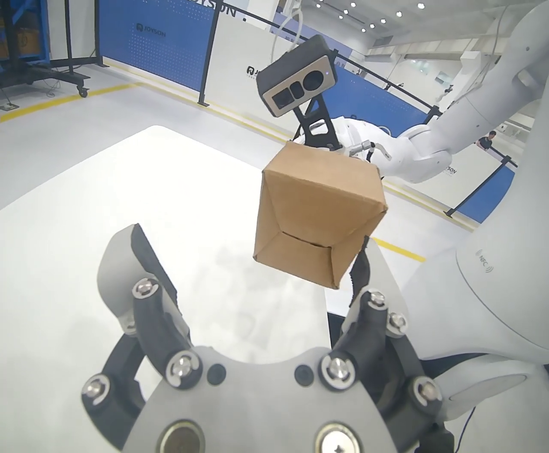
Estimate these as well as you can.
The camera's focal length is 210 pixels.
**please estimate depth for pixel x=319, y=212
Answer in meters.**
~0.151 meters.

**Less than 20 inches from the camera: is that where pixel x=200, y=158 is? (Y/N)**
N.

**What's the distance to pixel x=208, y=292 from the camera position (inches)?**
~13.5 inches.

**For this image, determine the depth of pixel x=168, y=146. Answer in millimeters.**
~607 millimeters.

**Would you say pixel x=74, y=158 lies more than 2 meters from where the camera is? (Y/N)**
N.

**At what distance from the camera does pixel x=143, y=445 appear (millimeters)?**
~44 millimeters.

